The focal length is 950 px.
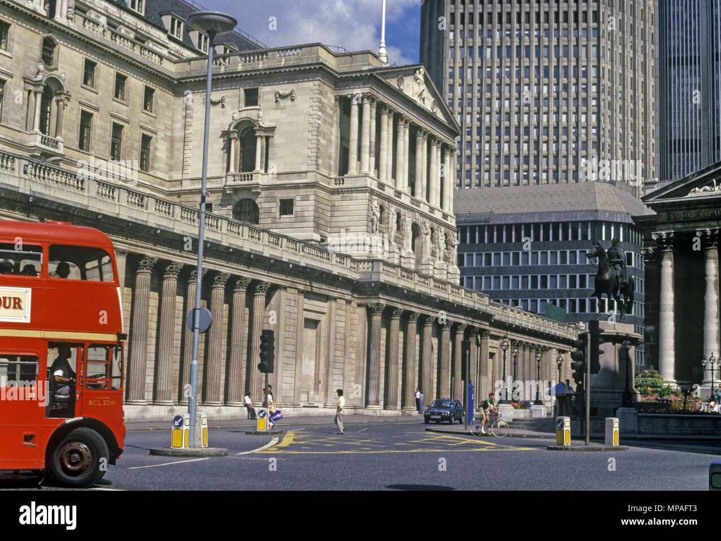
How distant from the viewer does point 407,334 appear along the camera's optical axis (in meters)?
72.1

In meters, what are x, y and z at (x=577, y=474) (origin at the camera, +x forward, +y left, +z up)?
(21.97, -5.00, -4.68)

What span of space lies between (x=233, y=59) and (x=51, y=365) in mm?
59619

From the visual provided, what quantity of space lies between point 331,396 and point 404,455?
115 feet

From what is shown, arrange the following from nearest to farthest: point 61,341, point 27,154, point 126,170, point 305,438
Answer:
point 61,341, point 305,438, point 27,154, point 126,170

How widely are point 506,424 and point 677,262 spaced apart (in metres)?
26.6

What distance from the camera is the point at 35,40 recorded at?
199 feet

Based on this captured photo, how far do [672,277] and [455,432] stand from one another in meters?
30.6

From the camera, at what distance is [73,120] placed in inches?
2525

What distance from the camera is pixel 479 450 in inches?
1223

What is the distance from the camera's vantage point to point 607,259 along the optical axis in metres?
37.5

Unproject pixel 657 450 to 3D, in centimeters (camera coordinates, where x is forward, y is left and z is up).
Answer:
(3246, -1010, -611)

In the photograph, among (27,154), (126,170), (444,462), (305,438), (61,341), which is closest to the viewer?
(61,341)

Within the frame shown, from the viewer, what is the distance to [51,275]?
58.7ft

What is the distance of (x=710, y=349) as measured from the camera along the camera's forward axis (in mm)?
62649

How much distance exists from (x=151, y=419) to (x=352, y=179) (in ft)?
109

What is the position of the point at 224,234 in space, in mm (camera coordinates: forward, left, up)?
(52045, 7418, 1943)

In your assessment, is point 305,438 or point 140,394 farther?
point 140,394

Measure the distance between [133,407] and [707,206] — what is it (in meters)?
41.0

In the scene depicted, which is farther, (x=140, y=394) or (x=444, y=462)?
(x=140, y=394)

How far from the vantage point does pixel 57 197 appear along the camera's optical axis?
131ft

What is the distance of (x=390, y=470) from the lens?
885 inches

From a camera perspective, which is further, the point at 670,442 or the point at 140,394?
the point at 140,394
